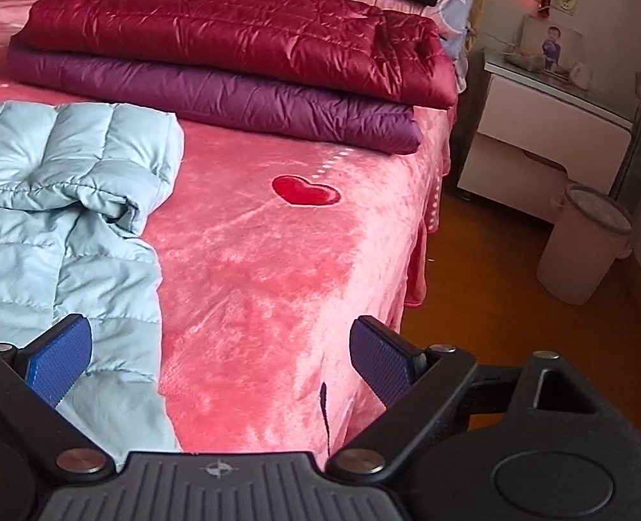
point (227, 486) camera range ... 5.5 centimeters
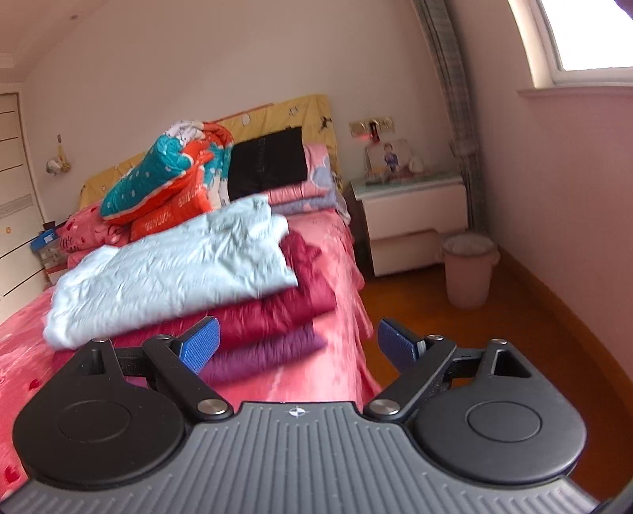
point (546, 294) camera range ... 85.7 centimeters
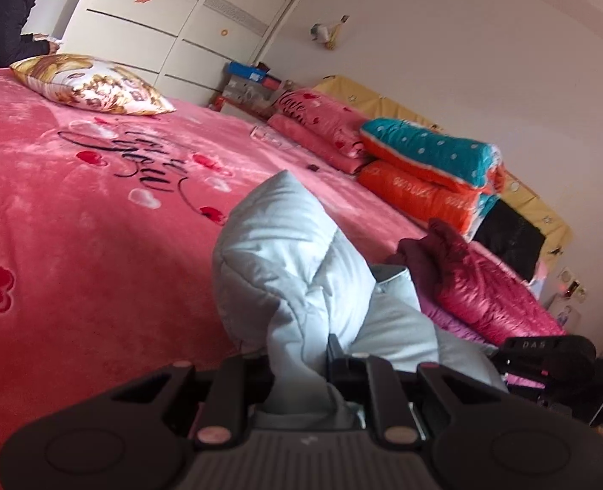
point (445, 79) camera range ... 169.6 centimeters
